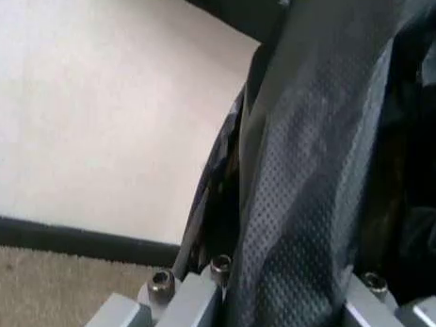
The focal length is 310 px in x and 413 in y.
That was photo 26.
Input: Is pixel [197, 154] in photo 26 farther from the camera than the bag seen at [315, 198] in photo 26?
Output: Yes.
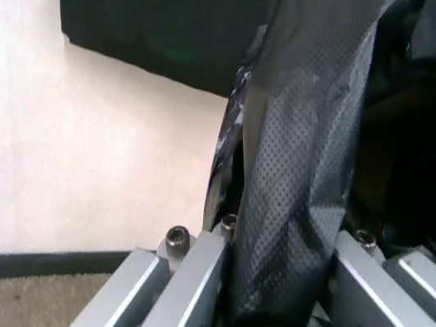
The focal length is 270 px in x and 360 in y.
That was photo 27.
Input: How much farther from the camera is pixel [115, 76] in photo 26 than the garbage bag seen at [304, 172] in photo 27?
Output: 33.1cm.
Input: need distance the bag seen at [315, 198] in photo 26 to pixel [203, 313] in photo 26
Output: About 3.5cm.
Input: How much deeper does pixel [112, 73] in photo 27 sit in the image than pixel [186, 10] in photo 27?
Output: About 5.9cm.
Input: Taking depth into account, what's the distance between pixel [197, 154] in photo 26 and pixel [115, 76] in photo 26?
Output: About 15.8cm.
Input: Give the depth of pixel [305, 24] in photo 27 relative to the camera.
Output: About 8.0cm.
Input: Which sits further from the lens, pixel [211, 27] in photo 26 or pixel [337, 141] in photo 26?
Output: Pixel [211, 27] in photo 26.
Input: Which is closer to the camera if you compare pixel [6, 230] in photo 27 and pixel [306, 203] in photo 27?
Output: Pixel [306, 203] in photo 27.
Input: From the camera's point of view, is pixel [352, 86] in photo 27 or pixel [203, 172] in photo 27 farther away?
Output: Pixel [203, 172] in photo 27.
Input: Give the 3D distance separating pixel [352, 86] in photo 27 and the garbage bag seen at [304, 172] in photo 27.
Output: About 2.3cm.
